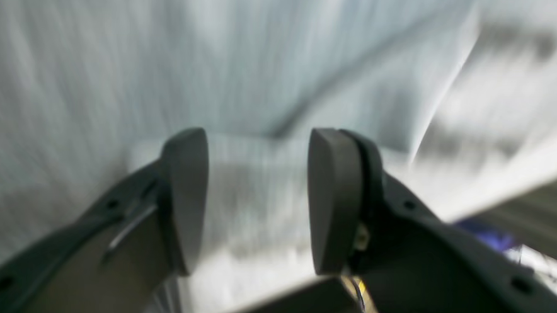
Say the depth of the surface at (535, 201). Tell me briefly. Answer: About 30.2 cm from the camera.
Kindly provide the distance between the surface at (142, 15) and the t-shirt at (108, 67). Tell me briefly. Answer: The distance is about 2.8 cm.
How far does the surface at (399, 311) lie from the point of view of this shot? Tell me briefly. Answer: I'd estimate 8.1 cm.
which one is more distant the surface at (226, 68) or the surface at (443, 100)
Tell me briefly. Answer: The surface at (443, 100) is further.
distance camera the t-shirt at (108, 67)
Tell me briefly. Answer: The depth is 15.7 cm.
Distance from camera: which is greater, the surface at (208, 128) or the surface at (399, 285)? Tell me briefly. Answer: That's the surface at (208, 128).
Say the depth of the surface at (142, 15). Tell me briefly. Answer: Maybe 15.5 cm.
